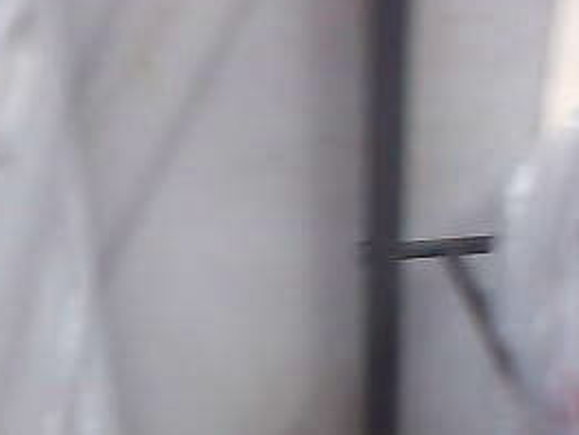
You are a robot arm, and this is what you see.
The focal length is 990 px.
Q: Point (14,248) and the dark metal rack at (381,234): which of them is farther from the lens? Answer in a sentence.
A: In terms of distance to the camera, between point (14,248) and the dark metal rack at (381,234) the larger belongs to the dark metal rack at (381,234).
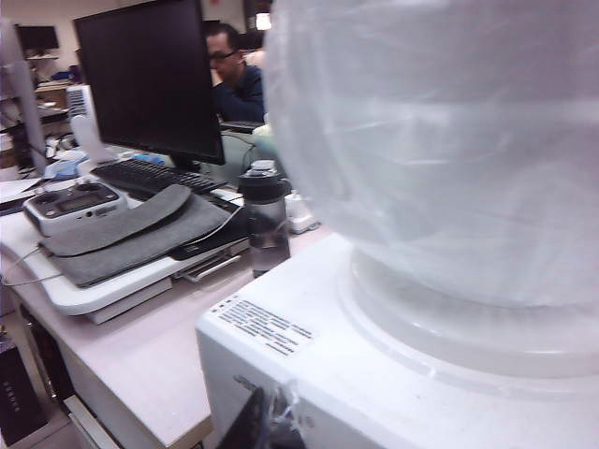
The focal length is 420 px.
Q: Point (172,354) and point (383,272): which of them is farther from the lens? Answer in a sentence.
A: In terms of distance to the camera, between point (172,354) and point (383,272) the larger belongs to point (172,354).
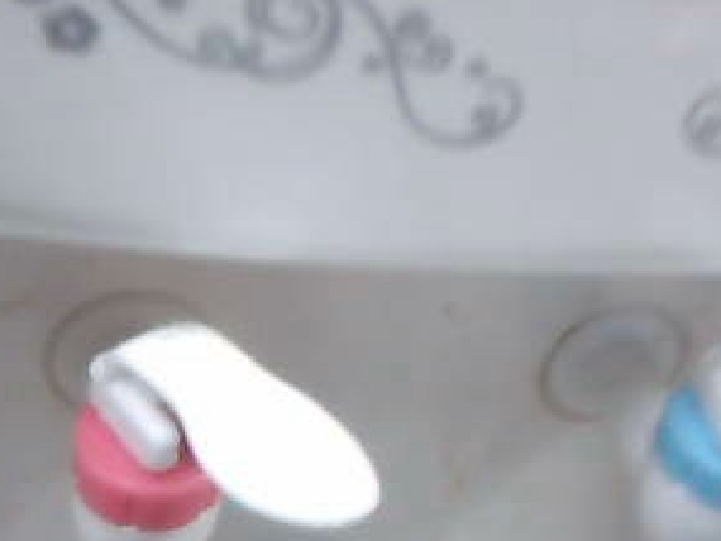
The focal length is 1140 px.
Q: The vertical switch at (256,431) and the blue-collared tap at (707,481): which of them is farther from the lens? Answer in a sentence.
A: In terms of distance to the camera, between the vertical switch at (256,431) and the blue-collared tap at (707,481) the larger belongs to the blue-collared tap.
